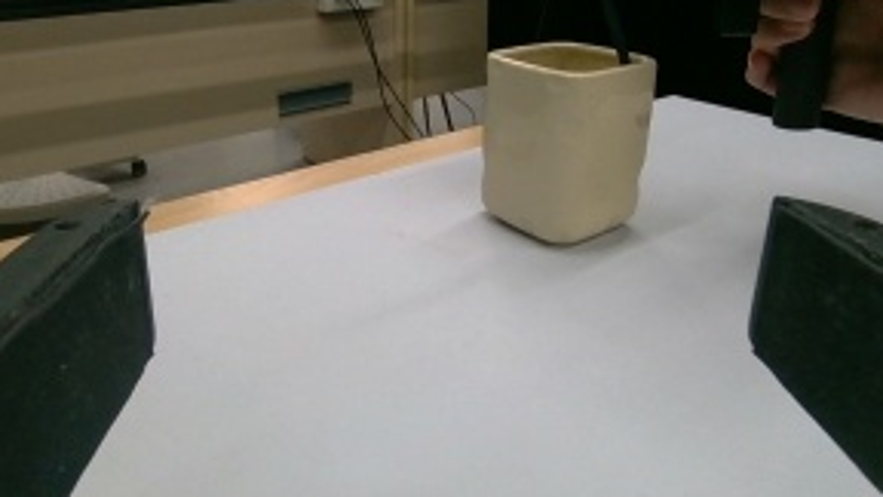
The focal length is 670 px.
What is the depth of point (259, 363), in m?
0.304
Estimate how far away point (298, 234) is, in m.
0.427
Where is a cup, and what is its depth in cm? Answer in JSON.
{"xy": [568, 99], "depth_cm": 36.2}
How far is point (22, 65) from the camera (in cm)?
126.3
